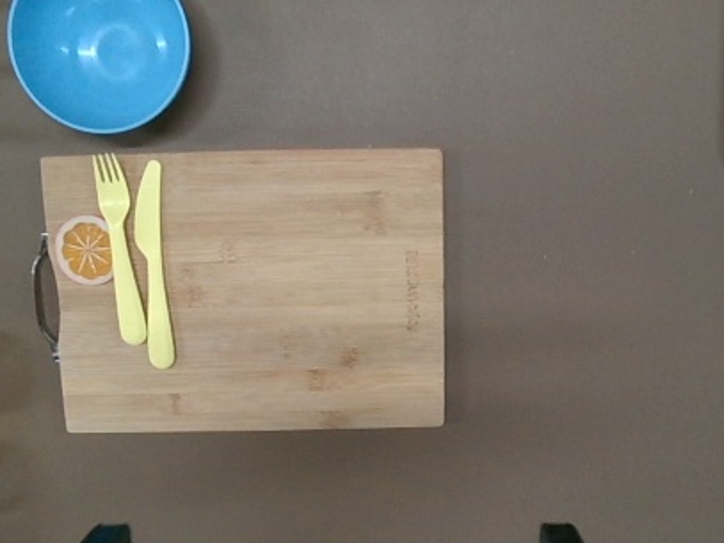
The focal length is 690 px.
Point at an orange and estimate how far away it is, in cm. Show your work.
Pixel: (80, 257)
Edge pixels: (81, 216), (81, 283)
Apparent span = 283 - 216 = 67 px
Real span ≈ 5.6 cm
Depth = focal length × real span / apparent span = 690 × 5.6 / 67 = 57.7 cm
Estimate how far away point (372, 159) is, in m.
0.561
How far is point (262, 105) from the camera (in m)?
0.564
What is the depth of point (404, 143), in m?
0.570
